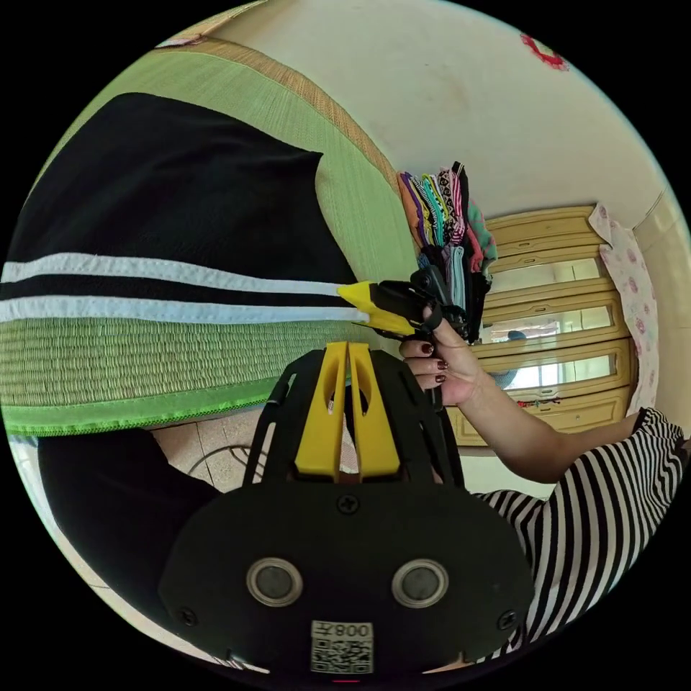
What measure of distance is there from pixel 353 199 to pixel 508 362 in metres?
2.08

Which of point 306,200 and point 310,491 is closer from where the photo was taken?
point 310,491

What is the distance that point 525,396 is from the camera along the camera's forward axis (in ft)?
5.54

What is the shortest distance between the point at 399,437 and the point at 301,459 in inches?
1.45

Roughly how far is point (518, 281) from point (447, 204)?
139.2 cm

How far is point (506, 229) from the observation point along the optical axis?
1.49m

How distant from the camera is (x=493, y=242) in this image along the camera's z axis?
119.3 cm

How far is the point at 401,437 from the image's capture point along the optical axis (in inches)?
2.78

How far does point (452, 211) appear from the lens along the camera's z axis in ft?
2.98

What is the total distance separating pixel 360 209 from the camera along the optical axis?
545mm

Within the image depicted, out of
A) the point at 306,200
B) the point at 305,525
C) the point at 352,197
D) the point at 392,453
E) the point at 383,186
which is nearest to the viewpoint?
the point at 305,525

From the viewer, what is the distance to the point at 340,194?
0.46 meters

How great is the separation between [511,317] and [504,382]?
0.70 m

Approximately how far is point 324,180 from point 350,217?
12.4cm

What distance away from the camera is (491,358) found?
1799 millimetres

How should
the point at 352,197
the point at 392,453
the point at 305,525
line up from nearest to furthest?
the point at 305,525
the point at 392,453
the point at 352,197

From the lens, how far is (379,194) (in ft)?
2.32

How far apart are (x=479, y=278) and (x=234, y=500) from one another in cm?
177.2

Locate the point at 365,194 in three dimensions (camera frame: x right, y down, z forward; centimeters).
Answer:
(5.4, -55.5, 59.0)

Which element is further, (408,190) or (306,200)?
(408,190)

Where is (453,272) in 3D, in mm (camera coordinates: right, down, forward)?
(541, -413, 933)

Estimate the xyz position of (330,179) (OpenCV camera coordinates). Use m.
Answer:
(-0.054, -0.463, 0.428)

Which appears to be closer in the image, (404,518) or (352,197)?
(404,518)
